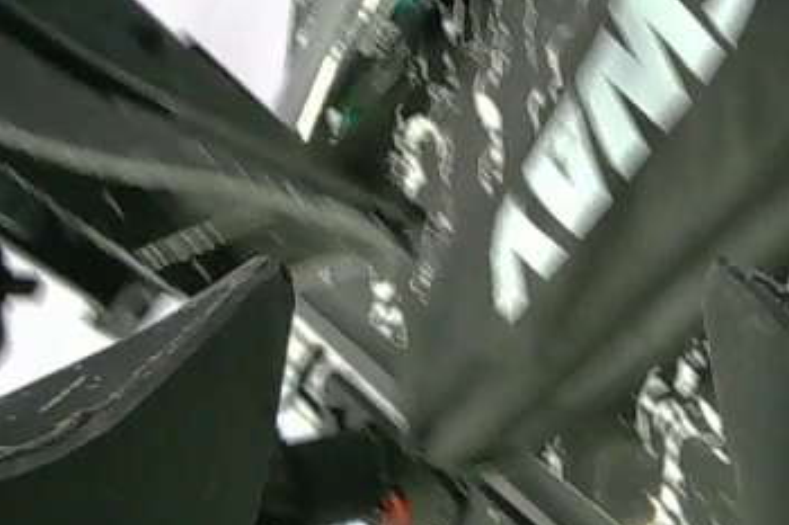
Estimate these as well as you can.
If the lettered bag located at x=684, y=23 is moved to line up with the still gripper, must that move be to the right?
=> No
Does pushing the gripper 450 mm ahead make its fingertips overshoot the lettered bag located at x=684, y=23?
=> Yes
